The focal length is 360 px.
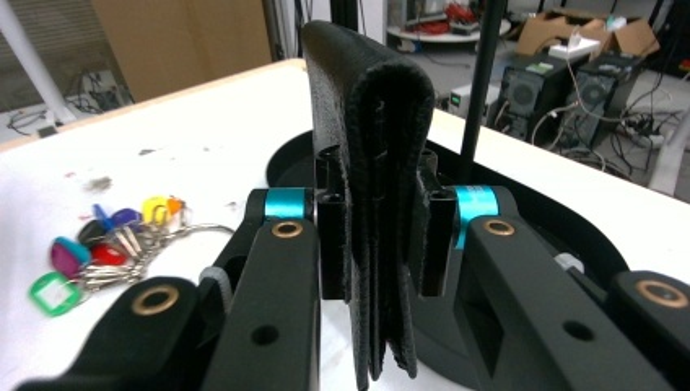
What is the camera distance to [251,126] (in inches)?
17.85

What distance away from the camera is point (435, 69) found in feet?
7.744

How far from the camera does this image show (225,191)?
1.125ft

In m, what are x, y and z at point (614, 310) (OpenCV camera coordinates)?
(0.047, 0.020, 0.061)

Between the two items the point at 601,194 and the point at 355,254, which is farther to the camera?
the point at 601,194

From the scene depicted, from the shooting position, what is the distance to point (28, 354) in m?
0.219

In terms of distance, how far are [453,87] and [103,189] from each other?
81.27 inches

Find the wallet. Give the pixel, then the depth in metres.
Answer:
(370, 123), 0.078 metres

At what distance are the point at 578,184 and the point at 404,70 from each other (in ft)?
1.095

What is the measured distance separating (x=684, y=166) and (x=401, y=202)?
1850 millimetres

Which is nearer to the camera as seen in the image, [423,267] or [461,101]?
[423,267]

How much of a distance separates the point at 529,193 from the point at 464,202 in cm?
22.0

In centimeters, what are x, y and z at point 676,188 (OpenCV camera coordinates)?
(119.5, -2.5, 126.7)

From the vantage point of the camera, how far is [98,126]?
472mm

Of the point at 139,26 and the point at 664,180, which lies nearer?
the point at 664,180

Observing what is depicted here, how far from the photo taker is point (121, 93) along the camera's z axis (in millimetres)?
1796

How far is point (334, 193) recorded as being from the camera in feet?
0.278

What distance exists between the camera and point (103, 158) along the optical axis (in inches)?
15.92
